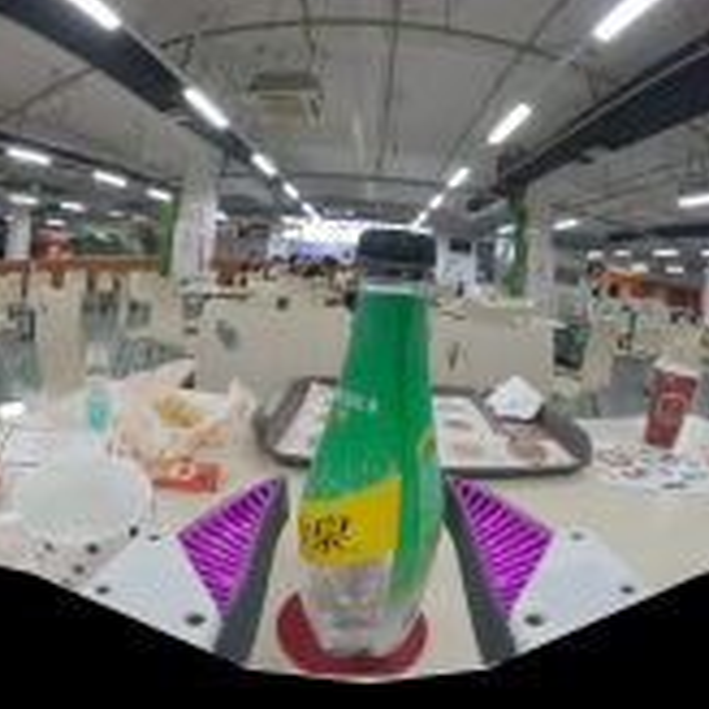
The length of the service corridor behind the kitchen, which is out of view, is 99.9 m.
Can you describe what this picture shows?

A gripper with purple ribbed fingers is positioned around a plastic bottle, with a tray, cups and food wrappers nearby and rows of chairs in the background.

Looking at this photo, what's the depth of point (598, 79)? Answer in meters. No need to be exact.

It's about 2.5m away.

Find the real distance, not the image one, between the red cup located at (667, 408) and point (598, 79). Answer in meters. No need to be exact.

Around 4.3m.

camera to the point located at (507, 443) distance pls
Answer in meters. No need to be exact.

Close to 0.4m.

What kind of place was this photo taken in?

A large indoor dining hall

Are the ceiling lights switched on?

Yes, the ceiling lights are on.

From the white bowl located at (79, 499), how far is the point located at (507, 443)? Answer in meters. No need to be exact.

They're about 0.5m apart.

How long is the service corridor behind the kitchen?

99.9 m

